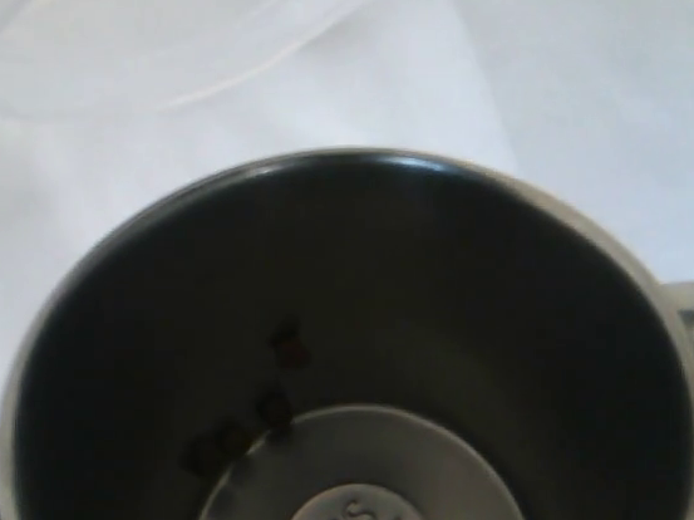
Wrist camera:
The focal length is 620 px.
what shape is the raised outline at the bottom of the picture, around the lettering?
It's circular, though the photo cuts off part of it.
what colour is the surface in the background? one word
White
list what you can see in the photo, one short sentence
A metal mug with a few small dark shapes inside, a pale surface, and part of a translucent curved item.
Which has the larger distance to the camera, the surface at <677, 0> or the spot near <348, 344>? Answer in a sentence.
Of the pair the surface at <677, 0> and the spot near <348, 344>, the one farther out is the surface at <677, 0>.
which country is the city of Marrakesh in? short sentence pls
Marrakesh is in Morocco.
